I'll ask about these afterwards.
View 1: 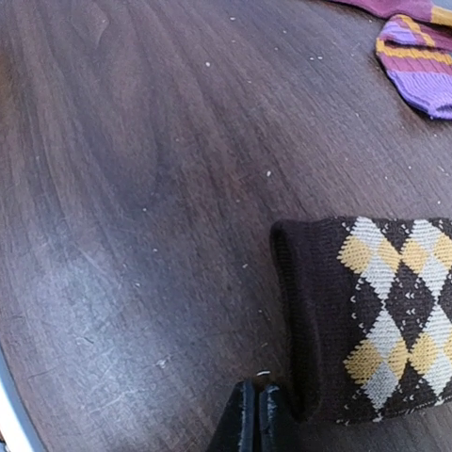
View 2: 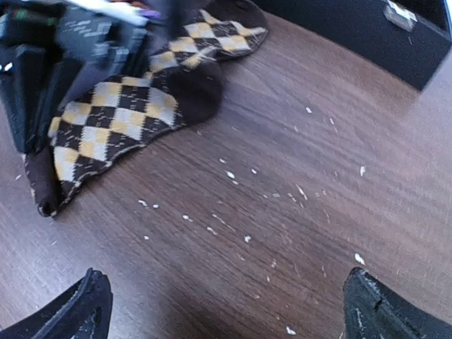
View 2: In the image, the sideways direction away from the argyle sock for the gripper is right.
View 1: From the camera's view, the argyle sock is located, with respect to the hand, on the right.
